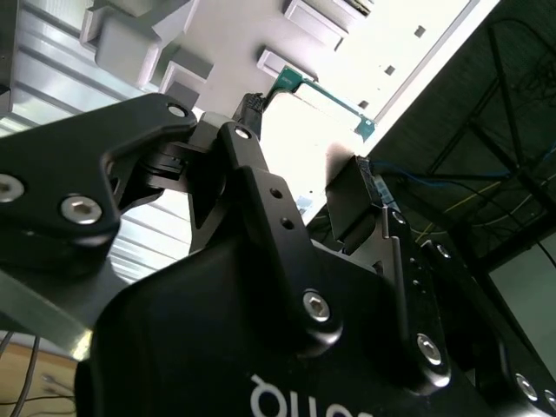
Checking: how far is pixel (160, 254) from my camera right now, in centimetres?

Approximately 49 centimetres.

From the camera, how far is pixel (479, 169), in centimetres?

About 132 centimetres from the camera.

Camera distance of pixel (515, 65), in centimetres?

Pixel (515, 65) sits about 111 centimetres away.

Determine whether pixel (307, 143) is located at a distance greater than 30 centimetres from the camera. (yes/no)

No.

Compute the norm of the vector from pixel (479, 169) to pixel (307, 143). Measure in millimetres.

It comes to 1404 millimetres.

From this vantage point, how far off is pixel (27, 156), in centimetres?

7 centimetres, roughly.

